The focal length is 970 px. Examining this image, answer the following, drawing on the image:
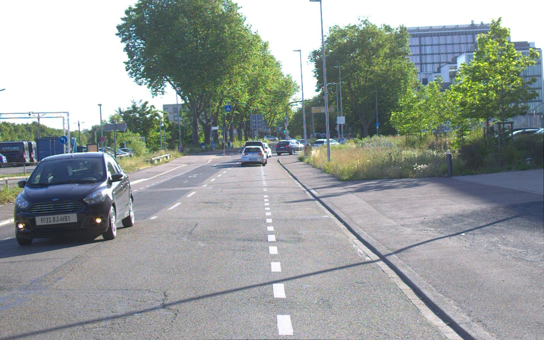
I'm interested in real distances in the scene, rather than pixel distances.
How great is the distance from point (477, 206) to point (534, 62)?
2386 centimetres

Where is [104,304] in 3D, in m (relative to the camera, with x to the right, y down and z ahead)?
(-1.58, 1.30, 9.23)

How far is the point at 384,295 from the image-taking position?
9858 mm

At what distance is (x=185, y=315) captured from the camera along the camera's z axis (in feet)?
28.7

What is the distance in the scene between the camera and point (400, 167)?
37.6 m

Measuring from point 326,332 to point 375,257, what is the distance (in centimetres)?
510

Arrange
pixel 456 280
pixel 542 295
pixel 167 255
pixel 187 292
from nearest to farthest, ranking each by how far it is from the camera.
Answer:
pixel 542 295 < pixel 187 292 < pixel 456 280 < pixel 167 255

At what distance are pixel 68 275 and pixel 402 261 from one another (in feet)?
13.6

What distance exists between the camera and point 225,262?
12388 mm

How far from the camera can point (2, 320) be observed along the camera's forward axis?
328 inches

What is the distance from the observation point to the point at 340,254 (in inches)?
520

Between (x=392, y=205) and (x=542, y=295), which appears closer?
(x=542, y=295)

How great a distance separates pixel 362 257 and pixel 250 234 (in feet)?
11.1

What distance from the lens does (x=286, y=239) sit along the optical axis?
1526cm

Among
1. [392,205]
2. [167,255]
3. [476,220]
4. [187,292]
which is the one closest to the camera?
[187,292]

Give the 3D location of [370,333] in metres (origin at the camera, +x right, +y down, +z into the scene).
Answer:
(0.82, 1.35, 7.94)

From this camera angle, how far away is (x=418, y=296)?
997 centimetres

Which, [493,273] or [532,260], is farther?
[532,260]

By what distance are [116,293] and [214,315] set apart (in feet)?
4.96

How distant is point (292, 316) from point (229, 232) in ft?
25.5

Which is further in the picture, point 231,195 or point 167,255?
point 231,195

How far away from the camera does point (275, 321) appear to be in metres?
8.31

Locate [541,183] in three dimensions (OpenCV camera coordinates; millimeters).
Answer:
(7145, 437, 25622)
